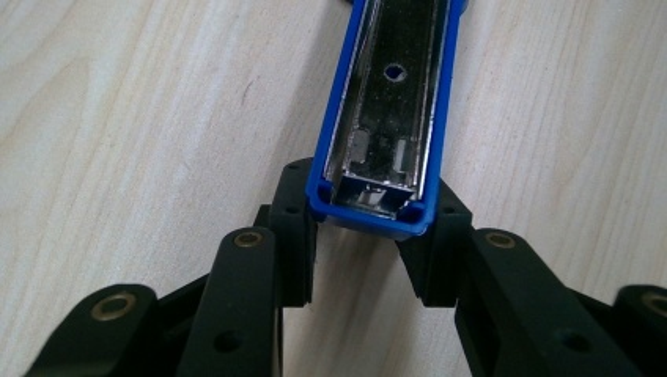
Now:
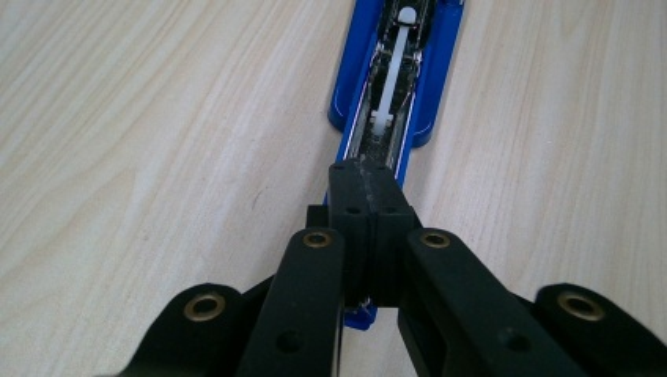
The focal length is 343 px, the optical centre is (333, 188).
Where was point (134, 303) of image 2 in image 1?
[108, 221]
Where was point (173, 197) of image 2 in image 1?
[141, 92]
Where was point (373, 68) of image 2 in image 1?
out of view
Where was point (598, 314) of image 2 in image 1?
on the gripper
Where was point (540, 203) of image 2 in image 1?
[601, 89]
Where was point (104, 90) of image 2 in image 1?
out of view
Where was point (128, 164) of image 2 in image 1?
[78, 51]
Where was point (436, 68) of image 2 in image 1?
out of view
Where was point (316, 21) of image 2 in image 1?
out of view
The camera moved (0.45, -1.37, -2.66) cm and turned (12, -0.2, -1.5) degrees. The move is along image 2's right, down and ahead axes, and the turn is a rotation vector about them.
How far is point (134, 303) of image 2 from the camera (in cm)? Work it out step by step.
Same point in image 1: (108, 221)
Lens distortion: small
Corrected for the turn = (108, 221) rotated by (-12, 0.2, 1.5) degrees = (99, 290)
Parallax in x = 99 - 134 = -35 px
Pixels from centre = 99 - 333 = -234 px
Depth = (focal length · move right - pixels from centre · move ahead) / parallax = (343 · 0.45 - (-234) · (-2.66)) / (-35) = (154.35 - 622.44) / (-35) = -468.09 / (-35) = 13.4 cm
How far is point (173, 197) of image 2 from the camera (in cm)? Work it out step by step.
Same point in image 1: (141, 92)
Lens distortion: small
Corrected for the turn = (141, 92) rotated by (-12, 0.2, 1.5) degrees = (151, 162)
Parallax in y = 162 - 197 = -35 px
Pixels from centre = 162 - 188 = -26 px
Depth = (focal length · move down - pixels from centre · move ahead) / parallax = (343 · (-1.37) - (-26) · (-2.66)) / (-35) = (-469.91 - 69.16) / (-35) = -539.07 / (-35) = 15.4 cm
